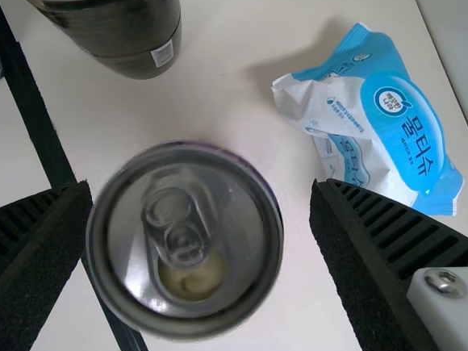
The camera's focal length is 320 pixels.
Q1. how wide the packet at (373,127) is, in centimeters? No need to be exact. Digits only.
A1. 8

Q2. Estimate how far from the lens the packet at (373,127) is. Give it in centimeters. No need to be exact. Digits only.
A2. 18

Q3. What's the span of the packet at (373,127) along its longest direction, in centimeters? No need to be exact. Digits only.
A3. 13

